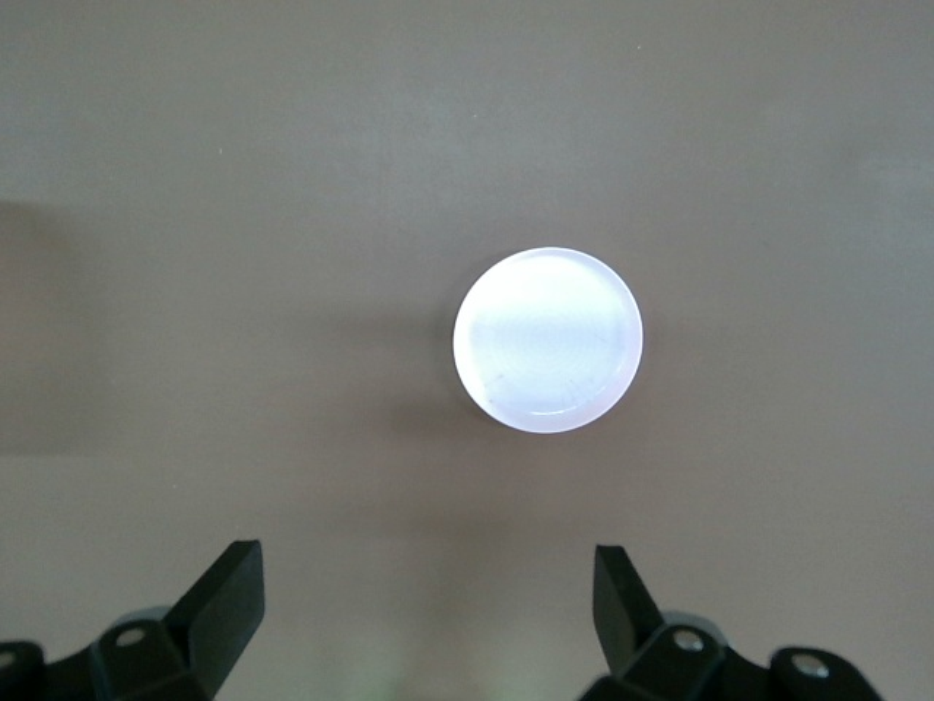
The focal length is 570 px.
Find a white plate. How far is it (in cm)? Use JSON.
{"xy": [549, 322], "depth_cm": 56.2}
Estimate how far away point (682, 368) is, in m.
0.58
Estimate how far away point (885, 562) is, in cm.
62.6
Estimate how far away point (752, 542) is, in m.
0.62
